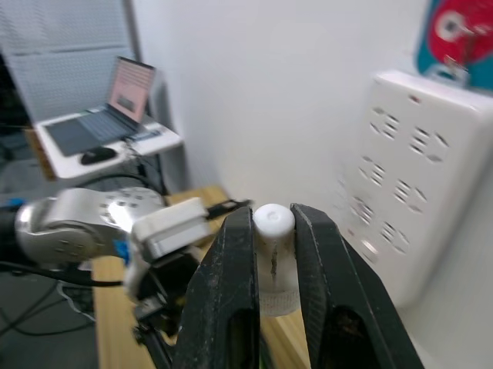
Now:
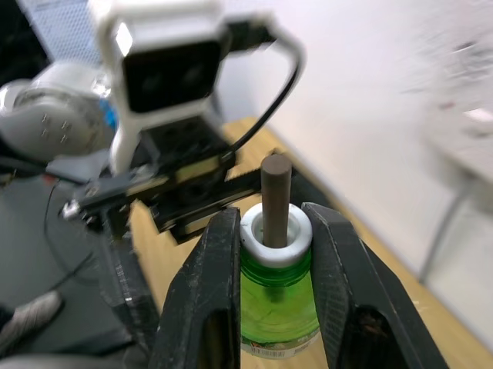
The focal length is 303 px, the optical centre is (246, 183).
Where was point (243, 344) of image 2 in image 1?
on the gripper
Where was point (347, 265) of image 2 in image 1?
on the gripper
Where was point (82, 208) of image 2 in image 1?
moved
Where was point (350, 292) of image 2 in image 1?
on the gripper
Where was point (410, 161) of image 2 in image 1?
hidden
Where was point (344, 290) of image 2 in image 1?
on the gripper
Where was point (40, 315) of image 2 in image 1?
out of view
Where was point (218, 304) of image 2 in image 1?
on the gripper
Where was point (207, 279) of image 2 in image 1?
on the gripper
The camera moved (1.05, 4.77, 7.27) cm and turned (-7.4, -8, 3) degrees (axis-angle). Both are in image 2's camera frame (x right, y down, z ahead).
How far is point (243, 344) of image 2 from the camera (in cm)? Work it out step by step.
Same point in image 1: it moves with the camera, so can't triangulate
Estimated depth ≈ 10.2 cm
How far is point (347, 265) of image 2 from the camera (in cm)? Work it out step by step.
Same point in image 1: it moves with the camera, so can't triangulate
Estimated depth ≈ 6.7 cm
